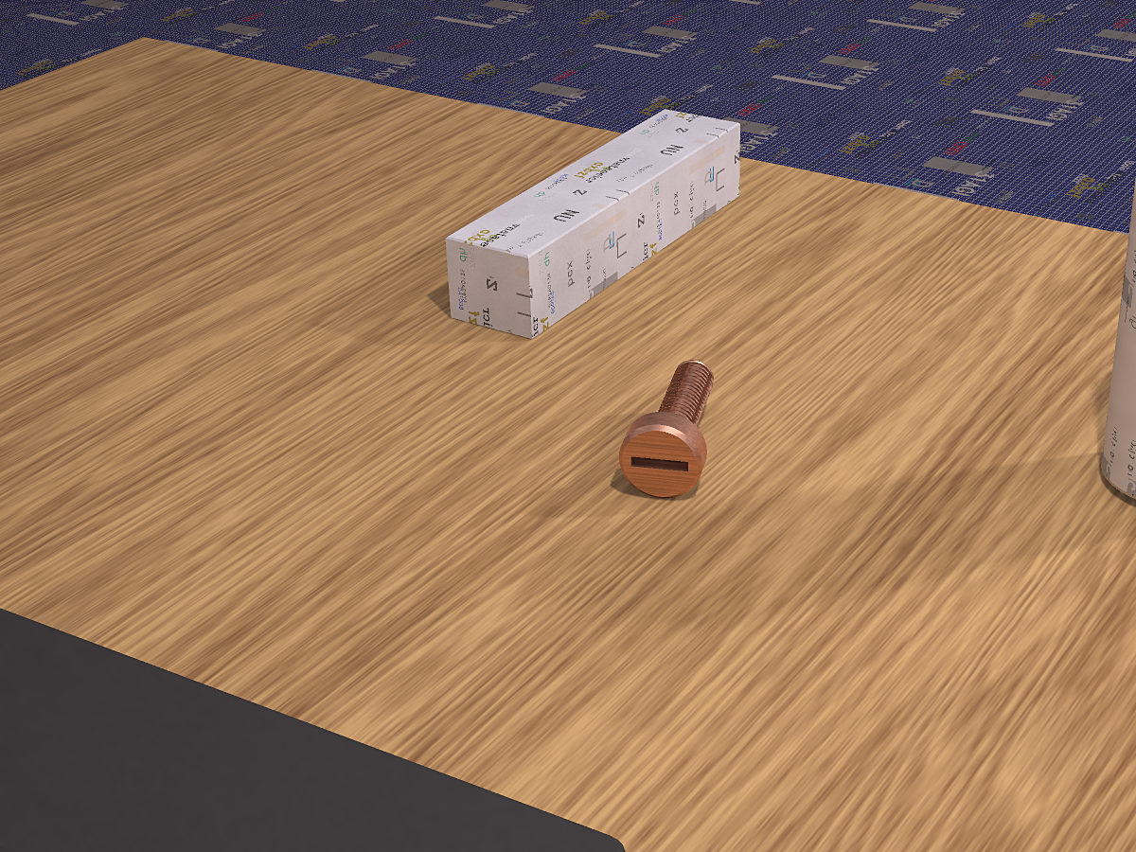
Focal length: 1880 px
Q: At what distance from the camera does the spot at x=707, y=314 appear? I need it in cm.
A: ~81.1 centimeters
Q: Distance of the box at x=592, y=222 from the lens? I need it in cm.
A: ~81.3 centimeters
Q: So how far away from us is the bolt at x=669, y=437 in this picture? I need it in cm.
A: ~66.4 centimeters
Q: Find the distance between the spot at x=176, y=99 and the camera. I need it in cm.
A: ~108.3 centimeters
